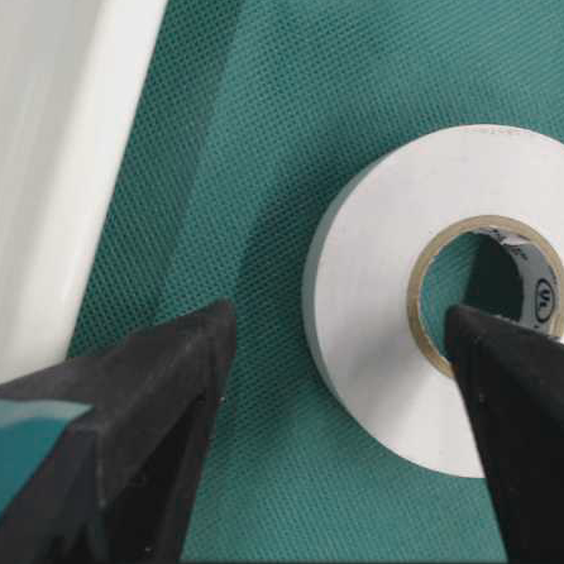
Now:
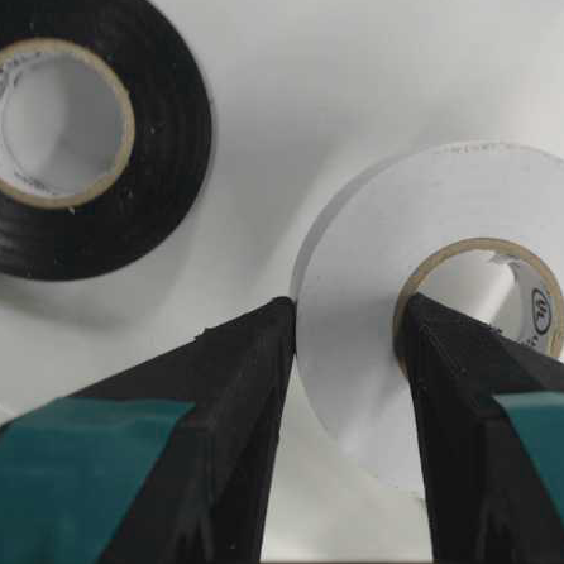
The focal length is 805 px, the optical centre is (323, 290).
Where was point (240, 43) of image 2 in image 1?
out of view
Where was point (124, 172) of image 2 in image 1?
out of view
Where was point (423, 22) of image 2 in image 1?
out of view
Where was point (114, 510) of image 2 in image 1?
on the gripper
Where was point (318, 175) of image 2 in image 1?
out of view
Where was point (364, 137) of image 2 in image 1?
out of view
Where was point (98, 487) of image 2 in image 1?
on the gripper
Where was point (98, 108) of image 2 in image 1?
out of view
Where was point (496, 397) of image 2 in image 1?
on the gripper
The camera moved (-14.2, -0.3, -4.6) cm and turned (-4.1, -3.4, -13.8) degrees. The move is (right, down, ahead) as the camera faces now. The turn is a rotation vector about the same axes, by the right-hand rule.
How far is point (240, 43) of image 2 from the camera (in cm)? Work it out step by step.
In image 1: out of view, so can't triangulate
Depth ≈ 19.6 cm
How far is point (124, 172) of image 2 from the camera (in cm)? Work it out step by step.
In image 1: out of view, so can't triangulate
Depth ≈ 18.2 cm
